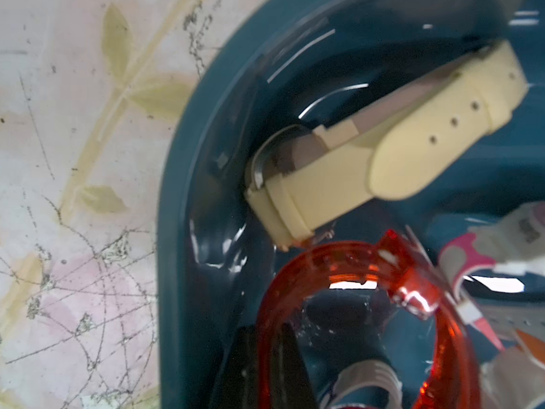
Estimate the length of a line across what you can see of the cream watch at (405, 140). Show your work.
Physical size ≈ 7.4 cm
Edges: (254, 213), (526, 83)
Size in the image = √((526 - 254)² + (213 - 83)²) = 301 px
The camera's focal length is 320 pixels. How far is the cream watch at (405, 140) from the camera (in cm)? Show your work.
Distance from the camera = focal length · physical size / size in the image = 320 · 7.4 / 301 = 7.9 cm
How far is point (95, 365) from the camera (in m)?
0.147
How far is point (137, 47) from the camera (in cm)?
12.0
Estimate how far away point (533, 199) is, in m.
0.109
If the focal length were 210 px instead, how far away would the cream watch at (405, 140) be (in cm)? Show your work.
Distance from the camera = focal length · physical size / size in the image = 210 · 7.4 / 301 = 5.2 cm
